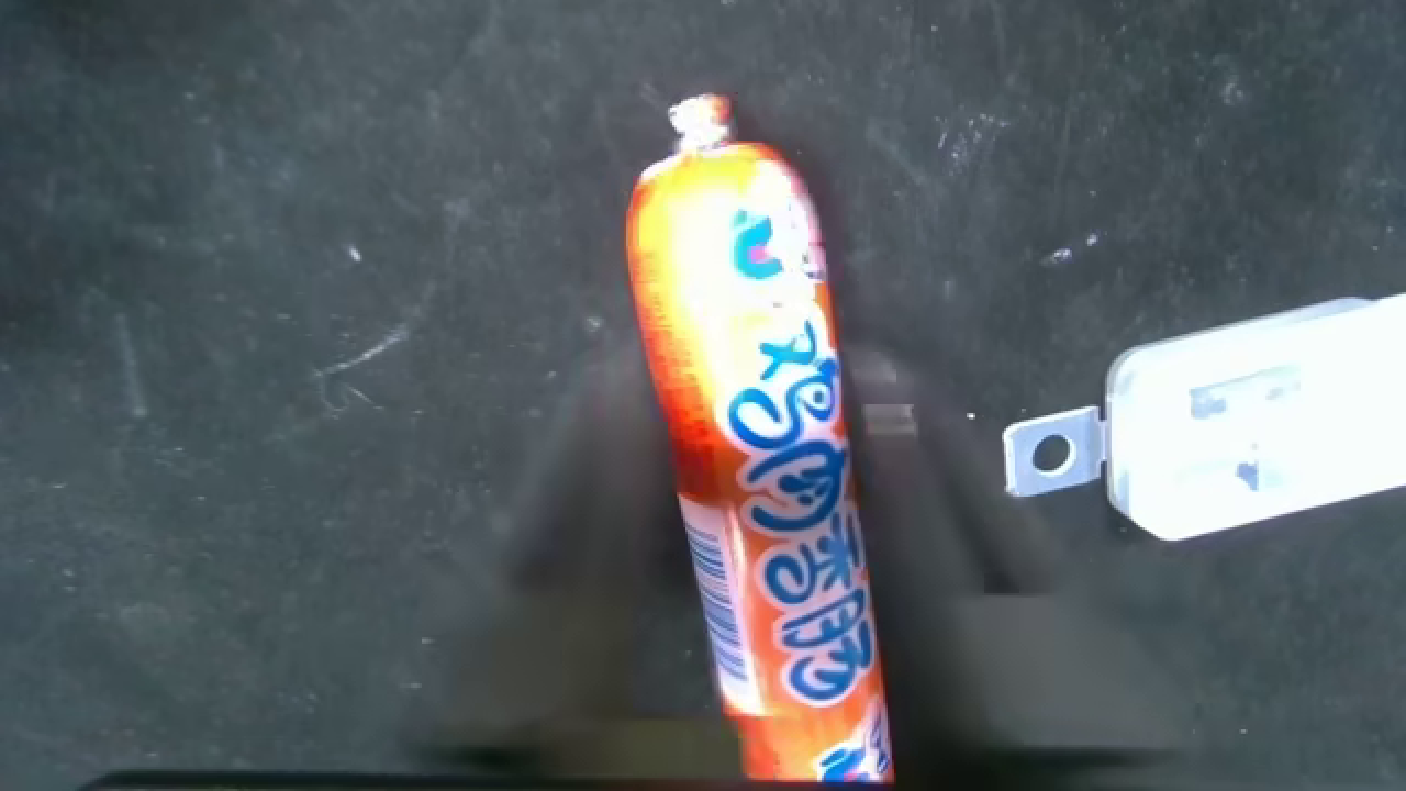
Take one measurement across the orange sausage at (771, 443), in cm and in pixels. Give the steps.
Actual span ≈ 2.8 cm
Edges: (671, 460), (846, 431)
Apparent span = √((846 - 671)² + (460 - 431)²) = 177 px
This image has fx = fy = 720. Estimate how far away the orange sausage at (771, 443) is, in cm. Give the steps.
Distance from the camera = focal length × actual span / apparent span = 720 × 2.8 / 177 = 11.4 cm
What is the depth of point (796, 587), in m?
0.114
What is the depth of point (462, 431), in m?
0.124
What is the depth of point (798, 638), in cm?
11.6
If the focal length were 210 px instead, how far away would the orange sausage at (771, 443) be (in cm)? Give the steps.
Distance from the camera = focal length × actual span / apparent span = 210 × 2.8 / 177 = 3.3 cm
